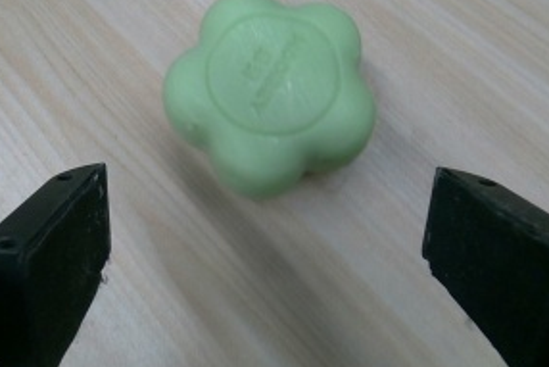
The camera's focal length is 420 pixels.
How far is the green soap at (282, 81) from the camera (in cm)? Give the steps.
Real span ≈ 6.0 cm
Edges: (175, 128), (359, 48)
Span in the image = √((359 − 175)² + (128 − 48)²) = 201 px
Depth = focal length × real span ÷ span in the image = 420 × 6.0 ÷ 201 = 12.5 cm
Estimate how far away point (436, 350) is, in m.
0.133
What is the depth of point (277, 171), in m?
0.116
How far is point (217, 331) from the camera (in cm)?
13.8
